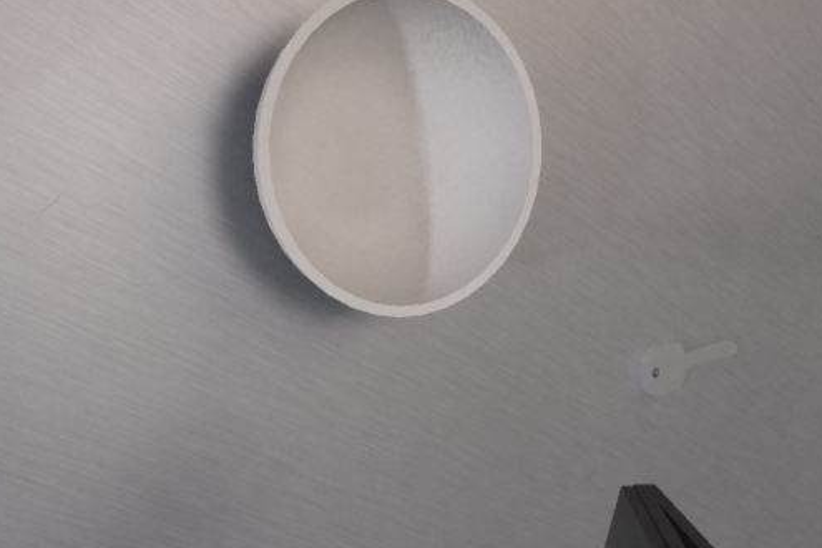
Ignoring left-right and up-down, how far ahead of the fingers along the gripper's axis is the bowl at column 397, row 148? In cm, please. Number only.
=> 15.2
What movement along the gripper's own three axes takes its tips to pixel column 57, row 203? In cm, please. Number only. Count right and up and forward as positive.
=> (-6.0, 0.4, 11.1)
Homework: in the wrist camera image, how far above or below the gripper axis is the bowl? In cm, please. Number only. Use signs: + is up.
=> 0.5
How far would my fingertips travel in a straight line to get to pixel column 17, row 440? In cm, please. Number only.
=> 12.2
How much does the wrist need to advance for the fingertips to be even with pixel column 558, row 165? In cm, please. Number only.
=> 17.9
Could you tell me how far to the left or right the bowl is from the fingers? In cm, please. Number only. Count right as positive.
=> 3.4
